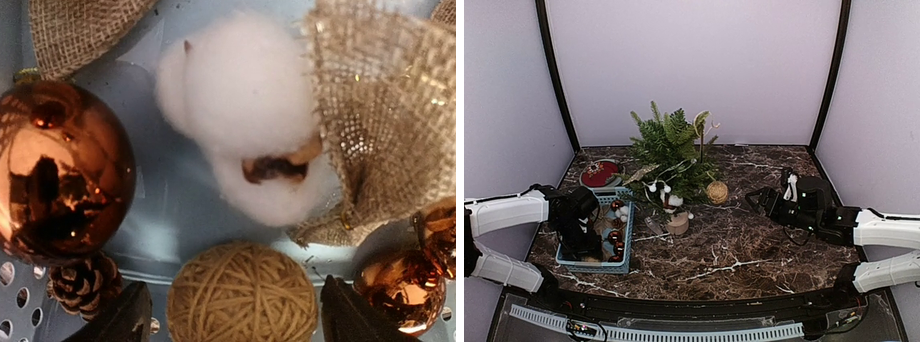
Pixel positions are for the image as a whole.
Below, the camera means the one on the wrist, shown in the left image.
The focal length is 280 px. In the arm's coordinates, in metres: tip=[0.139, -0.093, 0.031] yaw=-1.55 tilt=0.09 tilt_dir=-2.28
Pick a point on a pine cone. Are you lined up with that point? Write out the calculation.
Pine cone: pixel (80, 282)
Where the gripper would land: (233, 253)
Gap right in the image ≈ -0.059 m
Gap up in the image ≈ 0.007 m (measured parallel to the ground, though from here the point appears below the landing spot)
Image right, in the arm's axes = (cos(yaw), sin(yaw)) = (cos(-1.55), sin(-1.55)) = (0.021, -1.000)
Image up, in the arm's axes = (-sin(yaw), cos(yaw)) = (1.000, 0.021)
Move = gap right × image right + gap up × image up = -0.059 × (0.021, -1.000) + 0.007 × (1.000, 0.021) = (0.006, 0.059) m
New position = tip + move = (0.139, -0.093) + (0.006, 0.059) = (0.145, -0.034) m
Length of the move = √(0.006² + 0.059²) = 0.059 m
Lined up (within 0.02 m)? 0.059 ≥ 0.02, so no
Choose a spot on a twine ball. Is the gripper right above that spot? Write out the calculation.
Twine ball: pixel (241, 289)
Where the gripper would land: (233, 253)
Gap right in the image ≈ 0.000 m
Gap up in the image ≈ 0.018 m (measured parallel to the ground, though from here the point appears below the landing spot)
Image right, in the arm's axes = (cos(yaw), sin(yaw)) = (cos(-1.55), sin(-1.55)) = (0.021, -1.000)
Image up, in the arm's axes = (-sin(yaw), cos(yaw)) = (1.000, 0.021)
Move = gap right × image right + gap up × image up = 0.000 × (0.021, -1.000) + 0.018 × (1.000, 0.021) = (0.018, 0.000) m
New position = tip + move = (0.139, -0.093) + (0.018, 0.000) = (0.157, -0.093) m
Length of the move = √(0.018² + 0.000²) = 0.018 m
Lined up (within 0.02 m)? 0.018 < 0.02, so yes
